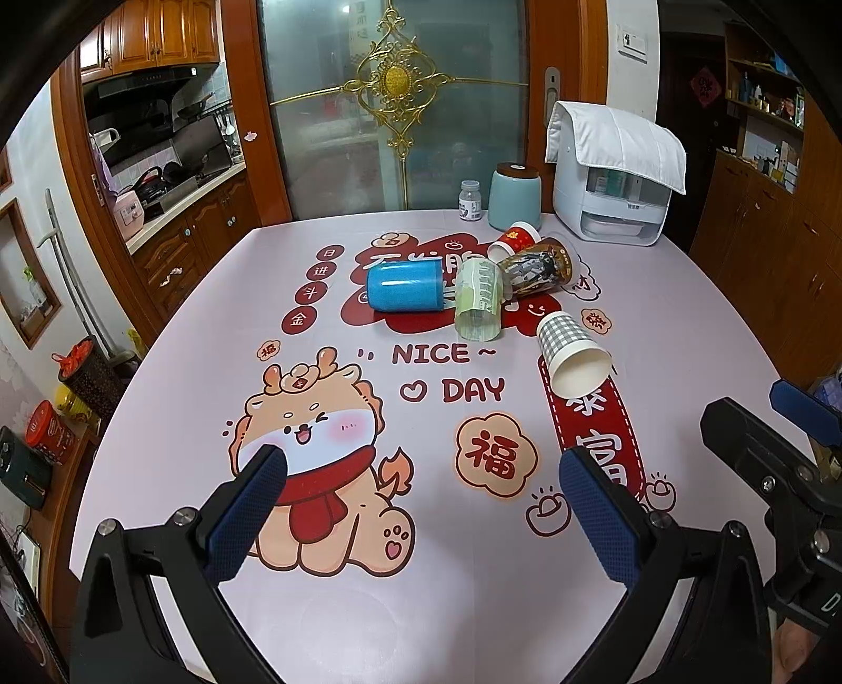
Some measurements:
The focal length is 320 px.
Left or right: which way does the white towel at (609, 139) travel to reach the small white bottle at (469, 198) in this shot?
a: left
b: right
a
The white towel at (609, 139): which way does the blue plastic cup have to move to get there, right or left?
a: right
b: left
a
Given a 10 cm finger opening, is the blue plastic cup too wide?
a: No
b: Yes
a
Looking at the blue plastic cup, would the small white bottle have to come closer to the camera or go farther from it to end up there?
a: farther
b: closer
b
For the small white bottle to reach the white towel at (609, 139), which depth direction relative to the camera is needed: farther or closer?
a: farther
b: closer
b
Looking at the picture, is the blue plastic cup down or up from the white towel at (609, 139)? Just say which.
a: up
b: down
b
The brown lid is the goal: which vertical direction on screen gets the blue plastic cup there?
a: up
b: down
a
